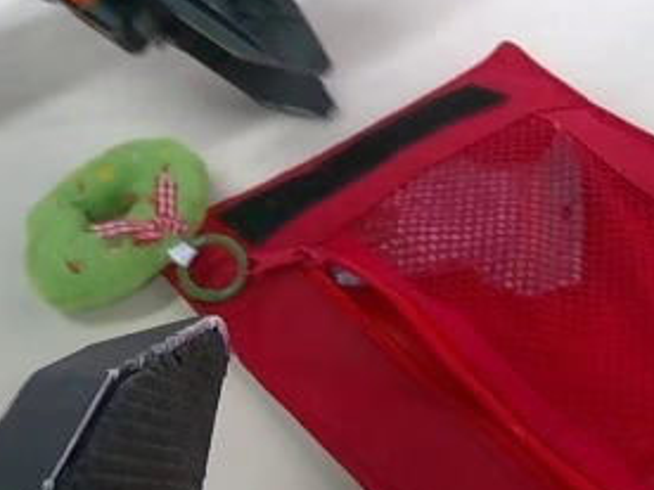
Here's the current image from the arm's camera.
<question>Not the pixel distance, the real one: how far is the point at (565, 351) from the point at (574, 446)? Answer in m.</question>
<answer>It comes to 0.035 m.</answer>
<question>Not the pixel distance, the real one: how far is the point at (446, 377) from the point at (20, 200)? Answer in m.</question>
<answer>It comes to 0.177 m.</answer>
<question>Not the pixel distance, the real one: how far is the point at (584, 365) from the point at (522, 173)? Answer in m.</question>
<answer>It comes to 0.087 m.</answer>
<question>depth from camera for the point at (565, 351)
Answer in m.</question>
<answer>Close to 0.273 m.</answer>
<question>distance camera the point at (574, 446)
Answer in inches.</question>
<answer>I'd estimate 9.8 in.</answer>
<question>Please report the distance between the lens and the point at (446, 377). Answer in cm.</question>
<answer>About 27.0 cm.</answer>
